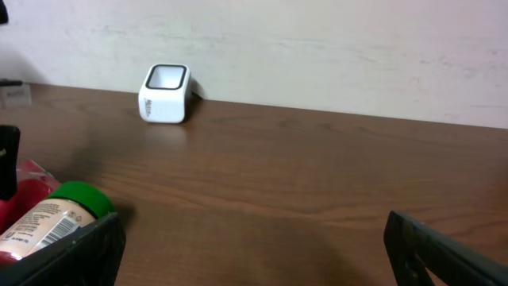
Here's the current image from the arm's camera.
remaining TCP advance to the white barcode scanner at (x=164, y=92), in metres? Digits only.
0.40
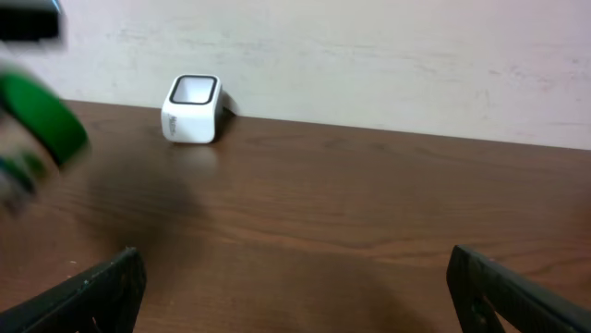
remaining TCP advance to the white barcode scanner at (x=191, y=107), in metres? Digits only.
0.40
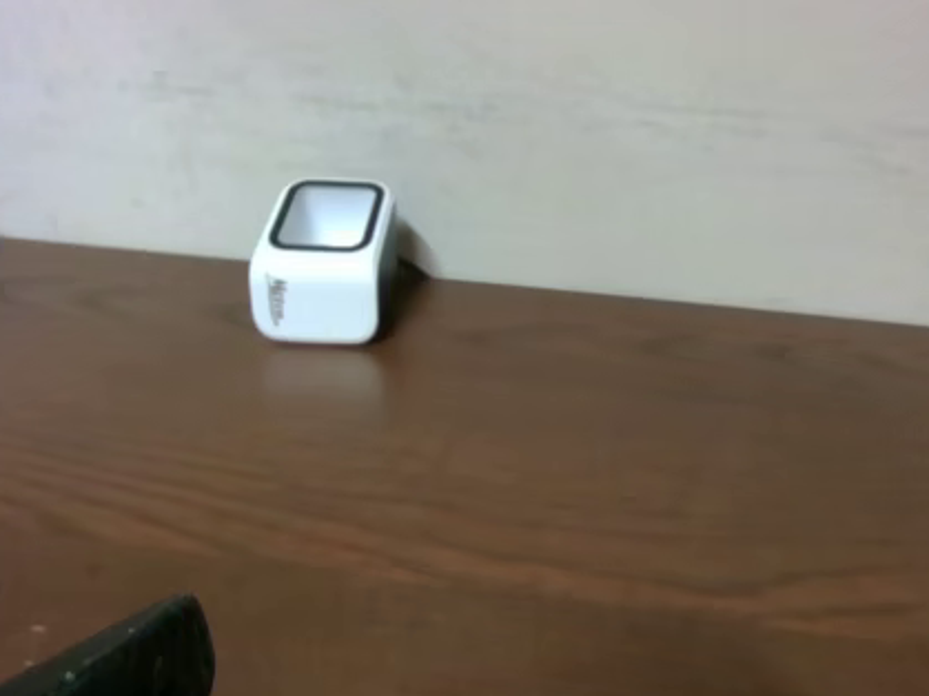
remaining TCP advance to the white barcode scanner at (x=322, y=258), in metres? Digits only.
0.40
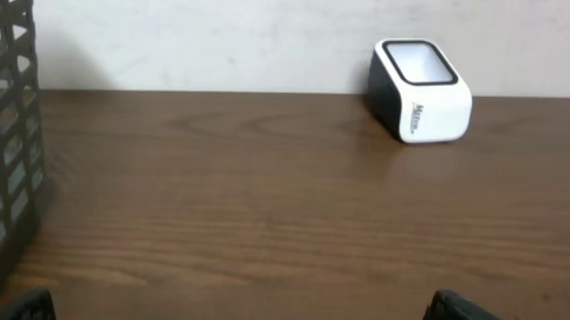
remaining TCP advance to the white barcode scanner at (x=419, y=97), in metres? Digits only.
0.39
